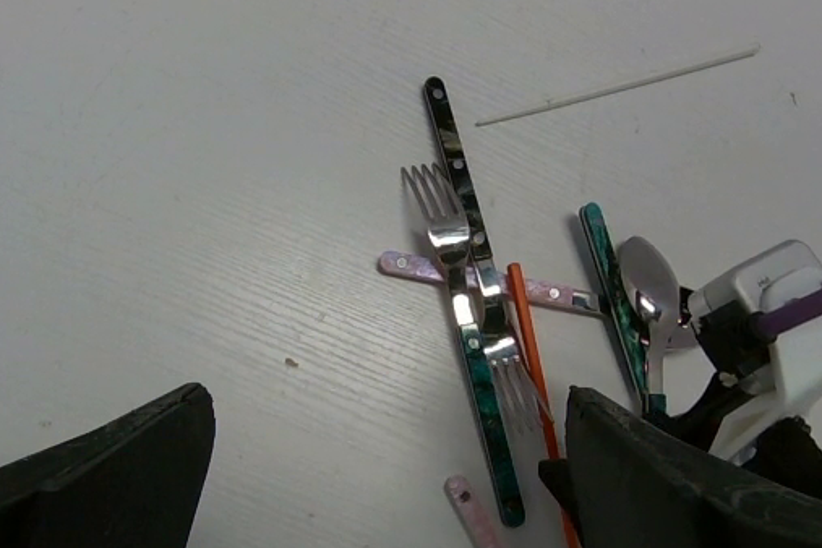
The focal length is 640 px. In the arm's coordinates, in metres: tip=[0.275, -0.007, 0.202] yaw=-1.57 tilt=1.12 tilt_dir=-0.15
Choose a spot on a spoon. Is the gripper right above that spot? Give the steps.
Spoon: at (650, 282)
Spot straight below the gripper: (294, 434)
Gap right in the picture ≈ 0.202 m
Gap up in the picture ≈ 0.091 m
Picture right, in the arm's axes = (cos(yaw), sin(yaw)) = (cos(-1.57), sin(-1.57)) = (0.001, -1.000)
Picture up, in the arm's axes = (-sin(yaw), cos(yaw)) = (1.000, 0.001)
Move = gap right * picture right + gap up * picture up = 0.202 * (0.001, -1.000) + 0.091 * (1.000, 0.001) = (0.091, -0.202) m
New position = tip + move = (0.275, -0.007) + (0.091, -0.202) = (0.366, -0.209) m
Distance to move = sqrt(0.091^2 + (-0.202)^2) = 0.222 m
Lined up (within 0.02 m)? 0.222 >= 0.02, so no
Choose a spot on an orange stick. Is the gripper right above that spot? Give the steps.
Orange stick: at (516, 282)
Spot straight below the gripper: (294, 434)
Gap right in the picture ≈ 0.118 m
Gap up in the picture ≈ 0.086 m
Picture right, in the arm's axes = (cos(yaw), sin(yaw)) = (cos(-1.57), sin(-1.57)) = (0.001, -1.000)
Picture up, in the arm's axes = (-sin(yaw), cos(yaw)) = (1.000, 0.001)
Move = gap right * picture right + gap up * picture up = 0.118 * (0.001, -1.000) + 0.086 * (1.000, 0.001) = (0.086, -0.118) m
New position = tip + move = (0.275, -0.007) + (0.086, -0.118) = (0.361, -0.125) m
Distance to move = sqrt(0.086^2 + (-0.118)^2) = 0.146 m
Lined up (within 0.02 m)? 0.146 >= 0.02, so no
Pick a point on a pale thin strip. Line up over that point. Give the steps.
Pale thin strip: at (751, 51)
Spot straight below the gripper: (294, 434)
Gap right in the picture ≈ 0.310 m
Gap up in the picture ≈ 0.275 m
Picture right, in the arm's axes = (cos(yaw), sin(yaw)) = (cos(-1.57), sin(-1.57)) = (0.001, -1.000)
Picture up, in the arm's axes = (-sin(yaw), cos(yaw)) = (1.000, 0.001)
Move = gap right * picture right + gap up * picture up = 0.310 * (0.001, -1.000) + 0.275 * (1.000, 0.001) = (0.275, -0.310) m
New position = tip + move = (0.275, -0.007) + (0.275, -0.310) = (0.550, -0.317) m
Distance to move = sqrt(0.275^2 + (-0.310)^2) = 0.414 m
Already lined up (within 0.02 m)? 0.414 >= 0.02, so no
